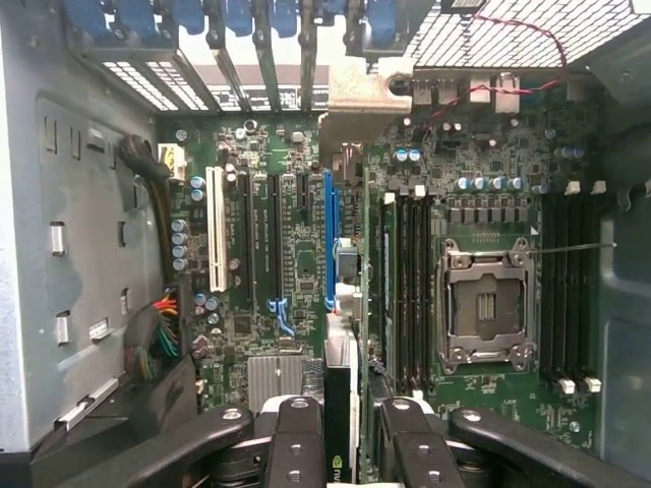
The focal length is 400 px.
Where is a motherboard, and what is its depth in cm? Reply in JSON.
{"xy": [480, 319], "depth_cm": 30.1}
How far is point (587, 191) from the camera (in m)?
0.29
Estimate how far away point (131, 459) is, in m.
0.08
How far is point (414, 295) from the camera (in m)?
0.30
